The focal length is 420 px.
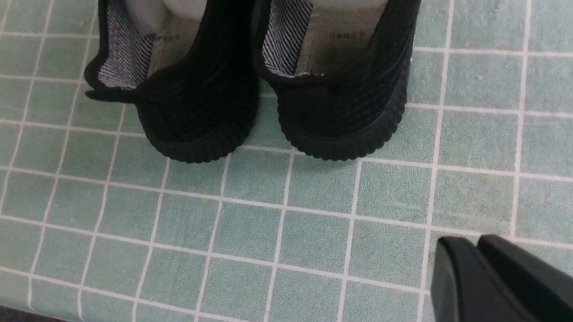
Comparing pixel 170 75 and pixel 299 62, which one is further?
pixel 299 62

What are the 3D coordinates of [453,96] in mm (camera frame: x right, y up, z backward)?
(110, 43, -279)

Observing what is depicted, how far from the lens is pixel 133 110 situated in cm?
34.5

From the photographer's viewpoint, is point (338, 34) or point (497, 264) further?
point (338, 34)

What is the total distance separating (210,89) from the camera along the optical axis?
0.875 ft

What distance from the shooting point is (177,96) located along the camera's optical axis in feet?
0.78

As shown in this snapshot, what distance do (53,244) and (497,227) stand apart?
1.062 ft

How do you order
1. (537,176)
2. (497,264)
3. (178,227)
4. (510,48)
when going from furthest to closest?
1. (178,227)
2. (510,48)
3. (537,176)
4. (497,264)

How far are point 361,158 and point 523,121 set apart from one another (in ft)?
0.34

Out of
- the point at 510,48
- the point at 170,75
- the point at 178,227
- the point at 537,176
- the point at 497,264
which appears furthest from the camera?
the point at 178,227

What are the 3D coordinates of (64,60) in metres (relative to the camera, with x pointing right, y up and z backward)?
(-0.191, 0.086, -0.377)

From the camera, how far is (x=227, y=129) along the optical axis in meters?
0.29

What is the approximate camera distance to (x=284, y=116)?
0.897 ft

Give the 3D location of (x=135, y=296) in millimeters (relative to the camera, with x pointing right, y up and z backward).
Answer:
(-110, -98, -311)

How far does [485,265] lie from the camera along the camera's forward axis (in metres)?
0.09

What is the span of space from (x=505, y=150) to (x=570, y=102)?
0.05 metres

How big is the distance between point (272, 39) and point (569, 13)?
7.59 inches

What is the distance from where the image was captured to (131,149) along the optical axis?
33.9 cm

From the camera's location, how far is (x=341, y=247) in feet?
0.91

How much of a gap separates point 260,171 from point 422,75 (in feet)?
0.43

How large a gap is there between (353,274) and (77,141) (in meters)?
0.25

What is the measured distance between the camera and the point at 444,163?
27.2 centimetres

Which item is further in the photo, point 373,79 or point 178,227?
point 178,227
